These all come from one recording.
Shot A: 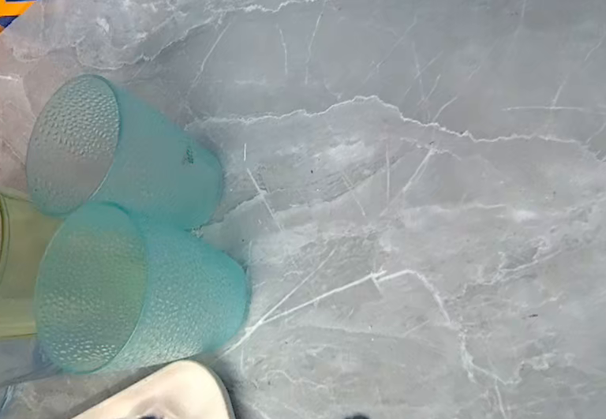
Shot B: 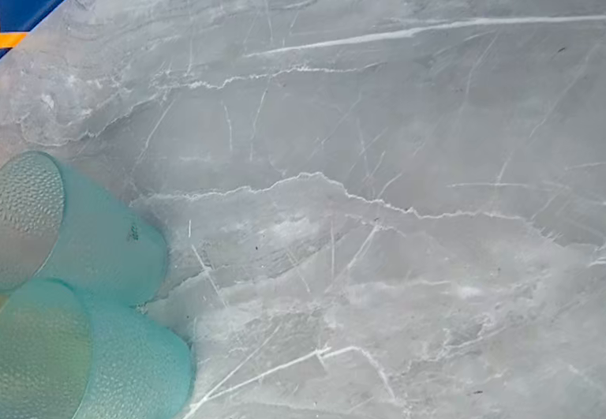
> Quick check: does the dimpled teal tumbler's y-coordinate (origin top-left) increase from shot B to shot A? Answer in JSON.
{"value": "no"}
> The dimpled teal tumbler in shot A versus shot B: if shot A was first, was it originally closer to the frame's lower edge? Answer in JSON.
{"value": "no"}
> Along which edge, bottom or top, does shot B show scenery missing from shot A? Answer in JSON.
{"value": "top"}
